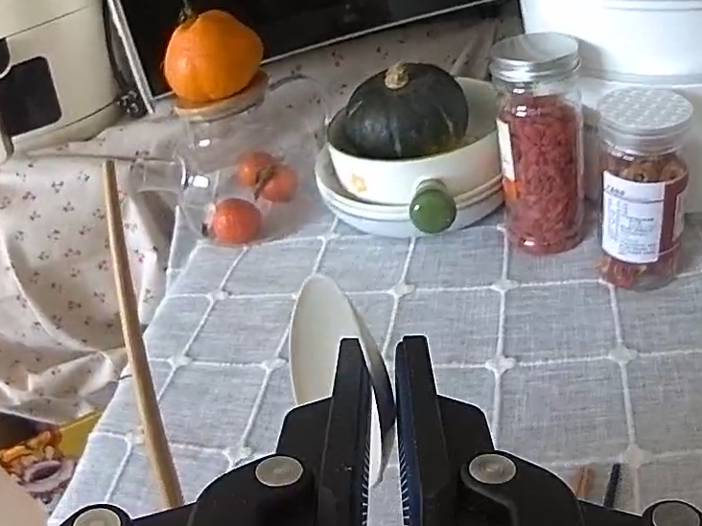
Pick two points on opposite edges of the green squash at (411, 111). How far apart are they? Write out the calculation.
True size ≈ 9.7 cm
Opposite edges: (343, 111), (468, 111)
Size in pixels = 468 − 343 = 125 px
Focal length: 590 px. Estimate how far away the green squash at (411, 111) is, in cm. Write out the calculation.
Distance = focal length × true size ÷ size in pixels = 590 × 9.7 ÷ 125 = 45.8 cm
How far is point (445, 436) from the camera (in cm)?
9.0
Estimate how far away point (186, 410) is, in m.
0.34
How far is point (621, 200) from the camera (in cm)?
33.1
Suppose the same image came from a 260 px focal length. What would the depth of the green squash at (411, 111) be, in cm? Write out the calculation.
Distance = focal length × true size ÷ size in pixels = 260 × 9.7 ÷ 125 = 20.2 cm
